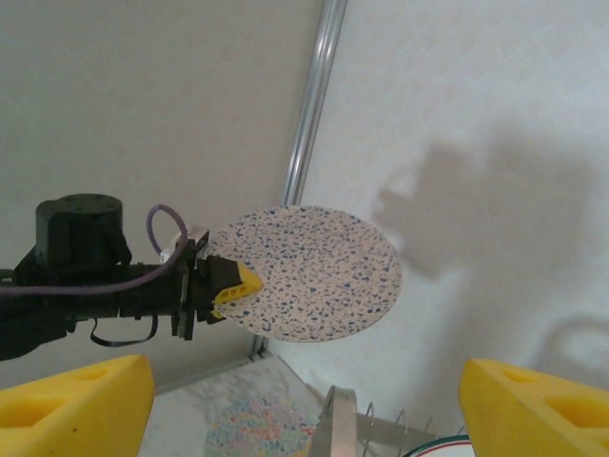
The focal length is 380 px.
- Depth-wise, which is further back, the rack post located at (335,424) or point (89,344)? Answer in a sentence.
- That would be point (89,344).
- How far away from the viewer does point (443,167) sit? Tell me briefly.
- Approximately 588 millimeters.
- Could you figure out which of point (223,313) and point (167,156) is farther away? Answer in a sentence.
- The farther one is point (167,156).
